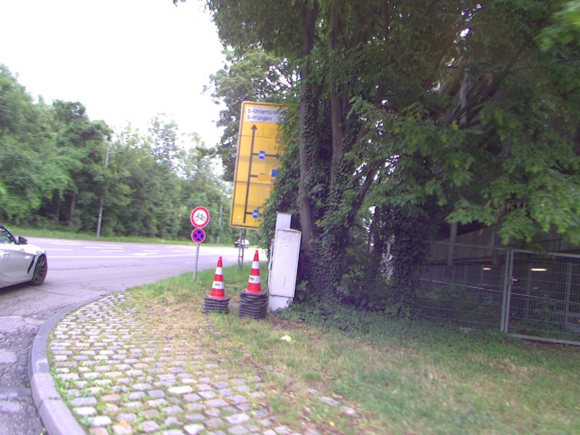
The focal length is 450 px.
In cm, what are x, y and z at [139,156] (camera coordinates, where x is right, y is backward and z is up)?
(-1459, -4361, 559)

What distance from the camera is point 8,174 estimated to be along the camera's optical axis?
30.8 m

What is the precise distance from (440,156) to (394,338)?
3610mm

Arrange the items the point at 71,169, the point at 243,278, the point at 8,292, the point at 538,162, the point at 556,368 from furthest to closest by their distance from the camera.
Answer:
the point at 71,169 > the point at 243,278 > the point at 8,292 > the point at 556,368 > the point at 538,162

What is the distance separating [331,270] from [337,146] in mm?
2498

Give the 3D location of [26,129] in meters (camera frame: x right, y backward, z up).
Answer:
(-22.08, -37.72, 7.04)

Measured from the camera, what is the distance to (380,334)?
8164 millimetres

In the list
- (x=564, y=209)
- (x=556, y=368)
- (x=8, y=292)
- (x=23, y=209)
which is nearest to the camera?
(x=564, y=209)

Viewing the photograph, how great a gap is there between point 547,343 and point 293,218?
6139 mm

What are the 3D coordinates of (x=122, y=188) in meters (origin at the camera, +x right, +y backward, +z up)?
(-15.66, -42.08, 2.64)

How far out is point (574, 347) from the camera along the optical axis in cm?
928

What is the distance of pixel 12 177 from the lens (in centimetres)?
3069

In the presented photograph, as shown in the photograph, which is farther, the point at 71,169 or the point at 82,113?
the point at 71,169

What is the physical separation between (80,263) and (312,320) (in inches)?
468

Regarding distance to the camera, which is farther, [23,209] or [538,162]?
[23,209]

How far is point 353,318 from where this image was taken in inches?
346

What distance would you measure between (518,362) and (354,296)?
3539 millimetres

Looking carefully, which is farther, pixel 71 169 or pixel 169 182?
pixel 169 182

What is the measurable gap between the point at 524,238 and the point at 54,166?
1399 inches

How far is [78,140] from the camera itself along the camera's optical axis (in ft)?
115

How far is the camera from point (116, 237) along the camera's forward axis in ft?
138

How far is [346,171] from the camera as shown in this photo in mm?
9414

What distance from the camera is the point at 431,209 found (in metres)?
9.80
